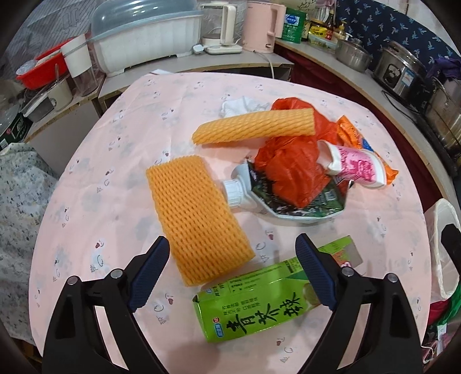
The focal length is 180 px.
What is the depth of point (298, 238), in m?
0.107
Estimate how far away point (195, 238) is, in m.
0.152
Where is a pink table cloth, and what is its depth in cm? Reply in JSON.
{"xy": [100, 220], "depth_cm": 16.6}
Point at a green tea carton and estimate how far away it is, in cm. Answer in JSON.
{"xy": [255, 301], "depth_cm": 12.0}
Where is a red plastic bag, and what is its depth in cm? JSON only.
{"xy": [287, 160], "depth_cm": 14.1}
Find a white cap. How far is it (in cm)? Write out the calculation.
Location: (232, 188)
Opposite edges: (231, 179), (236, 207)
Size in the image = sqrt((236 - 231)**2 + (207 - 179)**2) = 28 px
Actual size ~ 2.6 cm
Depth = focal length * actual size / size in the image = 180 * 2.6 / 28 = 16.7 cm
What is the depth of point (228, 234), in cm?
14.6
